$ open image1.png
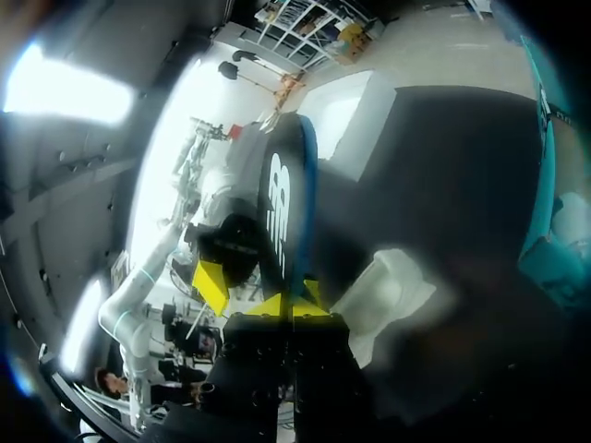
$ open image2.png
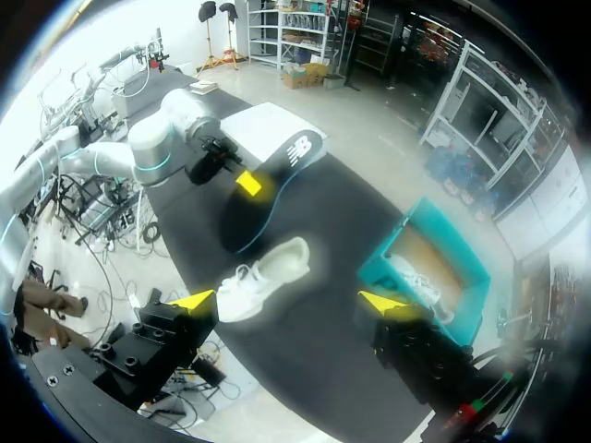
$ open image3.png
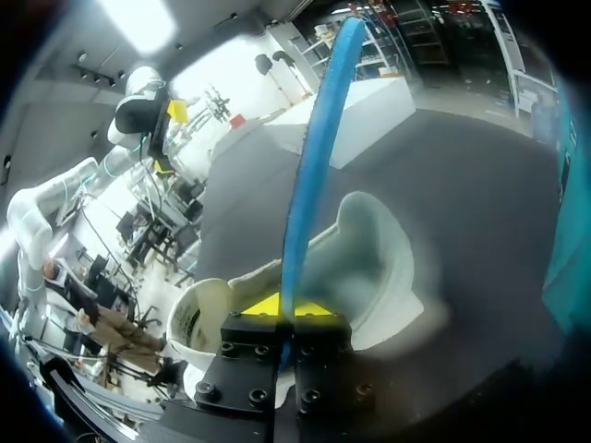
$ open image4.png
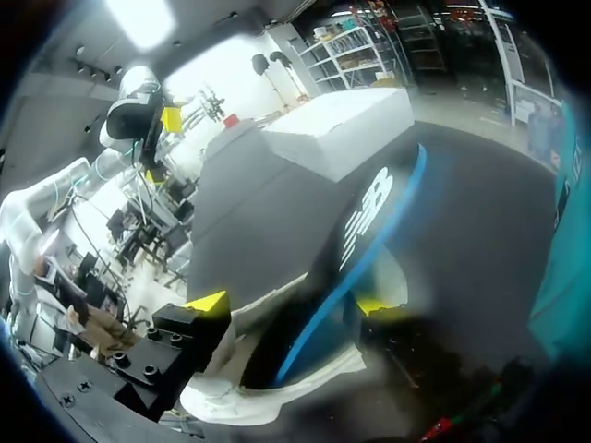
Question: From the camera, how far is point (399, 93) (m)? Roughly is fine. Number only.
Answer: 0.3

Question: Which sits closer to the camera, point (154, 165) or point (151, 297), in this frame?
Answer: point (154, 165)

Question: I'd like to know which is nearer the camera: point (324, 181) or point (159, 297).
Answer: point (324, 181)

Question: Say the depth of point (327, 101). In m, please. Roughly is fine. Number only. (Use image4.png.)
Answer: 0.5

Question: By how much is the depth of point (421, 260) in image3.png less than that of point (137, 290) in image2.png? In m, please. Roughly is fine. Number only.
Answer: 0.9

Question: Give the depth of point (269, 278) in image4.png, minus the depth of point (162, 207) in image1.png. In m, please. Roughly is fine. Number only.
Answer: -3.6

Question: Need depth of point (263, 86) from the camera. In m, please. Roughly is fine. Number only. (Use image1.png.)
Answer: 3.8

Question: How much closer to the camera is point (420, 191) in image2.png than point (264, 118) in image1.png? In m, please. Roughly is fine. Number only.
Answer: 2.4

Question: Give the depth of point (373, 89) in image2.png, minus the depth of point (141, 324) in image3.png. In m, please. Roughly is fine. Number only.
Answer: 1.3

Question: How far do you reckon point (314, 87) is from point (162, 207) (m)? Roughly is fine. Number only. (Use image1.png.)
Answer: 4.2

